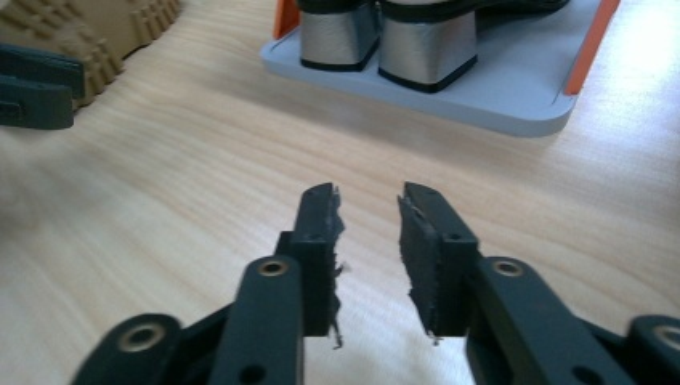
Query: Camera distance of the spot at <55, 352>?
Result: 16.0 cm
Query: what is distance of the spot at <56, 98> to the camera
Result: 17.6 cm
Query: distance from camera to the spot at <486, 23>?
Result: 27.2 cm
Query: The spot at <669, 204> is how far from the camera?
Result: 15.7 cm
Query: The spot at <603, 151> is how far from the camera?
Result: 18.2 cm
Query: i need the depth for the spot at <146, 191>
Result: 22.3 cm
